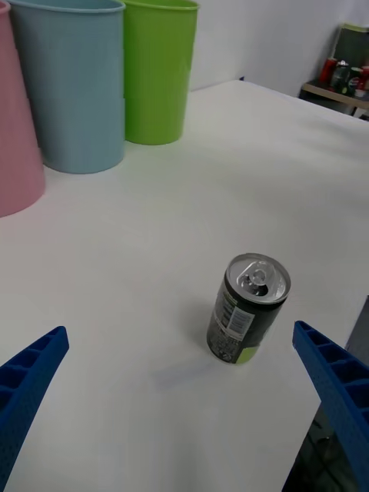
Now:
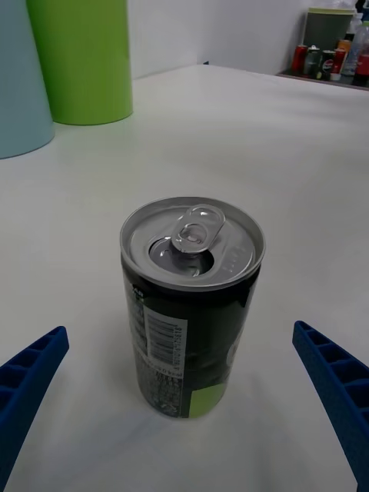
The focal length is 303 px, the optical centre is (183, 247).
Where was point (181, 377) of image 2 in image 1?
[241, 340]
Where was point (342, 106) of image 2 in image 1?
[356, 143]
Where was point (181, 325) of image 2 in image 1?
[251, 316]
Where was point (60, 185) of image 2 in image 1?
[137, 201]
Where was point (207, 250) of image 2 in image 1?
[265, 285]
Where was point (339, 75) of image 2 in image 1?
[363, 92]
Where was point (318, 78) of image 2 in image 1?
[343, 92]
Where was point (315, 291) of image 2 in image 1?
[312, 301]
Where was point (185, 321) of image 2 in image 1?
[253, 315]
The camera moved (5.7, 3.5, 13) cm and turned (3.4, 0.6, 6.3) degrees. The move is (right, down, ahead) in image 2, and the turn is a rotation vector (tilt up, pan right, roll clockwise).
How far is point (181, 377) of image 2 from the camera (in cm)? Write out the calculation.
Same point in image 1: (241, 340)
Lens distortion: small
Corrected for the turn = (241, 340) rotated by (-3.4, -0.6, -6.3) degrees = (250, 353)
Disparity in x = 250 - 181 = 69 px
Pixels from centre = 250 - 183 = 67 px
Depth = (focal length × move right - pixels from centre × move ahead) / disparity = (303 × 5.7 - 67 × 13) / 69 = (1727.1 - 871) / 69 = 856.1 / 69 = 12.4 cm
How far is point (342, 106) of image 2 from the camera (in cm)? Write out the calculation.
Same point in image 1: (356, 143)
Lens distortion: small
Corrected for the turn = (356, 143) rotated by (-3.4, -0.6, -6.3) degrees = (337, 146)
Disparity in y = 146 - 106 = 40 px
Pixels from centre = 146 - 247 = -101 px
Depth = (focal length × move down - pixels from centre × move ahead) / disparity = (303 × 3.5 - (-101) × 13) / 40 = (1060.5 - (-1313)) / 40 = 2373.5 / 40 = 59.3 cm
